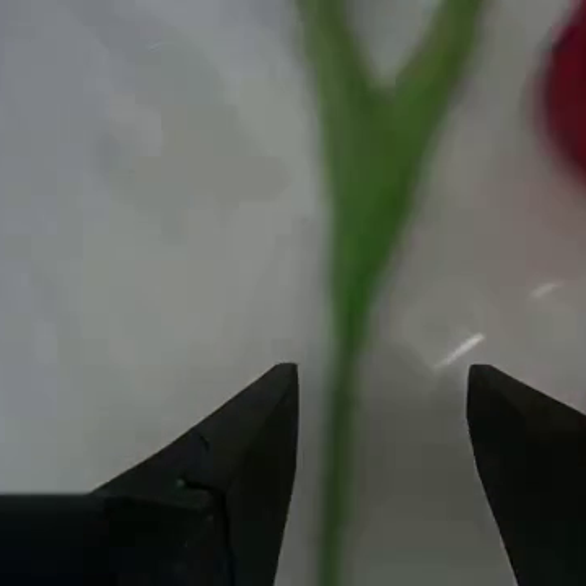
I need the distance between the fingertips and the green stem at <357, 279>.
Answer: Approx. 3 centimetres
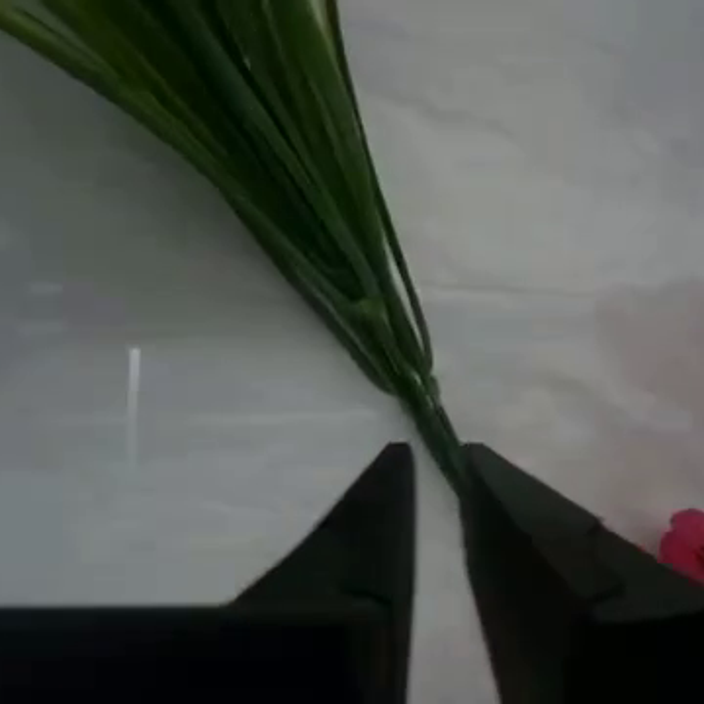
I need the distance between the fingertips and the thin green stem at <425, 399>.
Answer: Approx. 5 centimetres
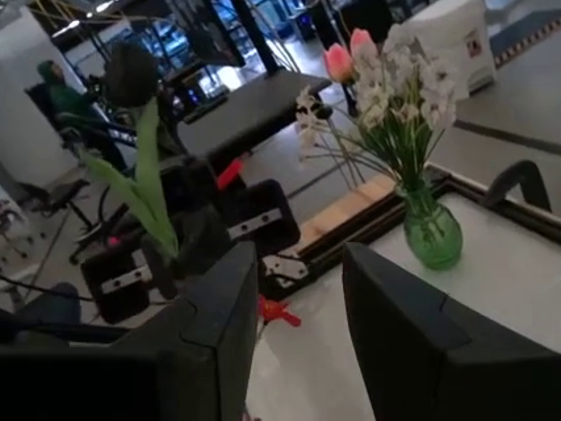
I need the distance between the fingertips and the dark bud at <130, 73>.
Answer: Approx. 25 centimetres
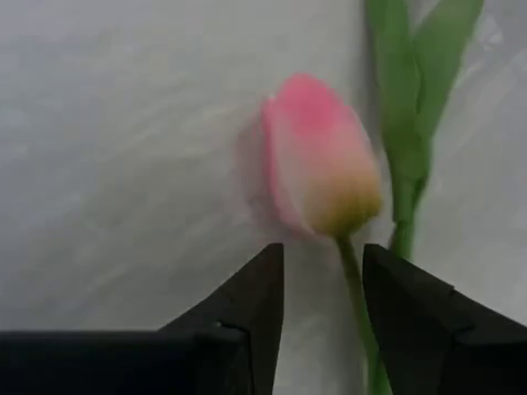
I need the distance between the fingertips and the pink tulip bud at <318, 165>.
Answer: Approx. 3 centimetres
